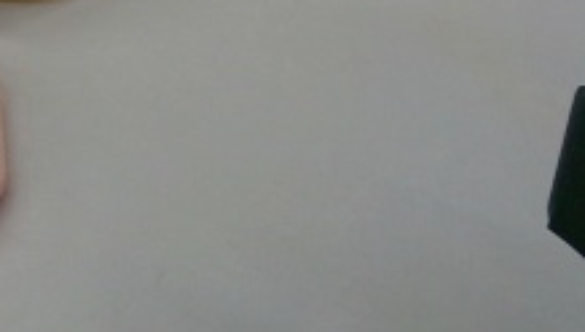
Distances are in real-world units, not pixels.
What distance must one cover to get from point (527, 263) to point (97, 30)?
21.6 centimetres

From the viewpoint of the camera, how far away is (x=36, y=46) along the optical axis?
10.55 inches

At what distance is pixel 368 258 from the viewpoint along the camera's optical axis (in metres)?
0.17

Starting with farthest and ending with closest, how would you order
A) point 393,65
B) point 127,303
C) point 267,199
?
point 393,65, point 267,199, point 127,303

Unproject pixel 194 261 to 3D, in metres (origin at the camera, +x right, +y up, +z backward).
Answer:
(-0.029, -0.028, -0.173)

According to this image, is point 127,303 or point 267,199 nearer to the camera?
point 127,303

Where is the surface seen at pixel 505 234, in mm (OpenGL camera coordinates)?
(61, -19, -180)

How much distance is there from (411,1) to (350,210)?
0.15 metres

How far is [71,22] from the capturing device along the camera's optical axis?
0.940 feet

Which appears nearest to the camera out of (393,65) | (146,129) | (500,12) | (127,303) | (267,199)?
(127,303)

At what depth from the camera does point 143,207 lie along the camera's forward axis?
190 millimetres

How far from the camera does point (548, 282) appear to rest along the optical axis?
6.59 inches

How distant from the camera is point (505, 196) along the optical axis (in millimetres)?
192

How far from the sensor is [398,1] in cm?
29.7

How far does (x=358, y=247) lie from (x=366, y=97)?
0.251ft

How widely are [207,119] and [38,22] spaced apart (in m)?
0.13

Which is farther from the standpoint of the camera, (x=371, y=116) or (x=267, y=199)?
(x=371, y=116)

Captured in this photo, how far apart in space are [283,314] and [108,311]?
0.157ft

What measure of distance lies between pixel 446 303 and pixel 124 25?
0.20m

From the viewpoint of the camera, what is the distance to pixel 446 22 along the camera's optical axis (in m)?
0.28

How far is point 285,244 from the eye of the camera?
0.18m

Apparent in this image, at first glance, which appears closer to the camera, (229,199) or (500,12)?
(229,199)

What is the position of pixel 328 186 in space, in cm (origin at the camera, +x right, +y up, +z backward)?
(1.1, -0.6, -19.6)
